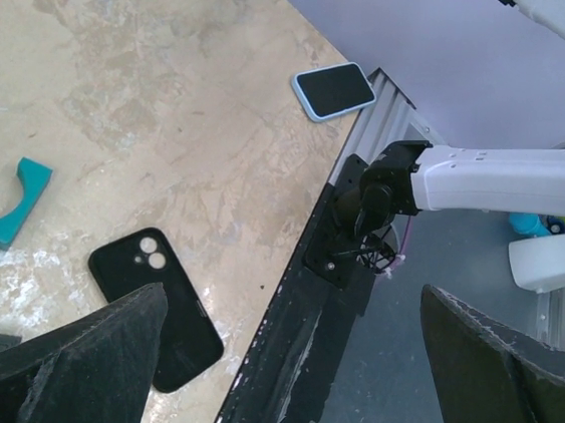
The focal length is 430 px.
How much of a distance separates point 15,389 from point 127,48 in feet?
1.619

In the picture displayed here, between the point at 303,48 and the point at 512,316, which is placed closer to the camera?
the point at 303,48

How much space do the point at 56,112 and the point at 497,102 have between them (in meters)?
0.631

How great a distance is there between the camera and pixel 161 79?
0.512m

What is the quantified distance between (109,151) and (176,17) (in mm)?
210

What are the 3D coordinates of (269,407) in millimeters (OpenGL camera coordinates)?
(-13, -208, -452)

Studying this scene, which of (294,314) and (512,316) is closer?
(294,314)

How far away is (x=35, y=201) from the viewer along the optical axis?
387mm

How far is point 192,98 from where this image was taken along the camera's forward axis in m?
0.527

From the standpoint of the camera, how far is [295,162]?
58.2cm

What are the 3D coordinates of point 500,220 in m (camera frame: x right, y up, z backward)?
(0.423, -0.016, -0.804)

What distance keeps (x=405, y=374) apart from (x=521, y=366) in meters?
0.535

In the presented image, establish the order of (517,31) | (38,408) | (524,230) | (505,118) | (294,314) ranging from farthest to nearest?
1. (524,230)
2. (505,118)
3. (517,31)
4. (294,314)
5. (38,408)

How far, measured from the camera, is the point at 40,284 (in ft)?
1.259

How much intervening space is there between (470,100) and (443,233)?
0.229 meters

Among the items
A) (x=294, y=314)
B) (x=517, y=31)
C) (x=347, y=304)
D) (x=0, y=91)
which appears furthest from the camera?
(x=517, y=31)

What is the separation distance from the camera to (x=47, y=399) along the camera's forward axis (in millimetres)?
84

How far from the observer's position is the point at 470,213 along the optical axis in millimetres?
756

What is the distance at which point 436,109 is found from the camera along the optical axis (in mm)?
751

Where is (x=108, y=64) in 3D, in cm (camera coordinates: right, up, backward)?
(-18.7, 15.9, -48.3)

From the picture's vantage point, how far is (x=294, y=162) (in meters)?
0.582

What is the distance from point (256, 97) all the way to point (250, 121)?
41mm

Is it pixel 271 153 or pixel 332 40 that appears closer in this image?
pixel 271 153
